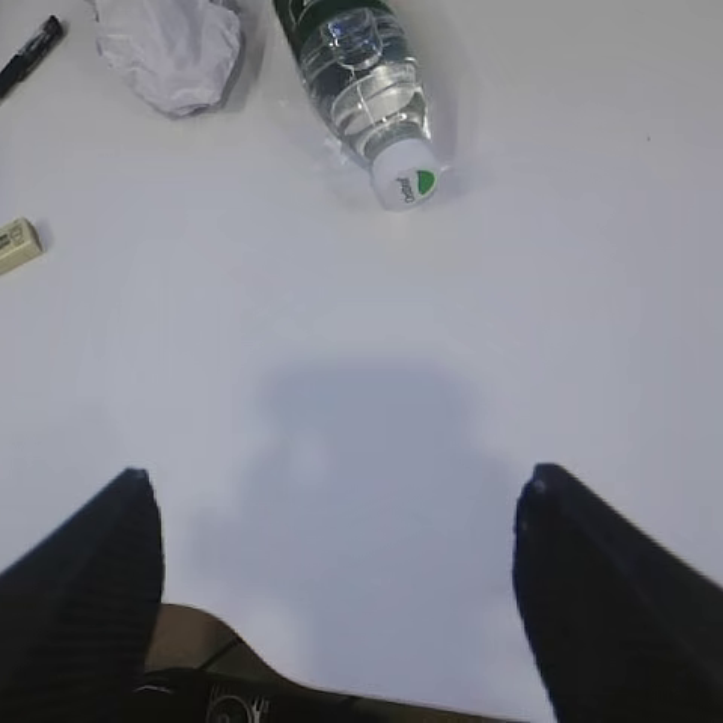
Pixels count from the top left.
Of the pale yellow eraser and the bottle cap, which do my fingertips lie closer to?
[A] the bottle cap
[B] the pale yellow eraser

A

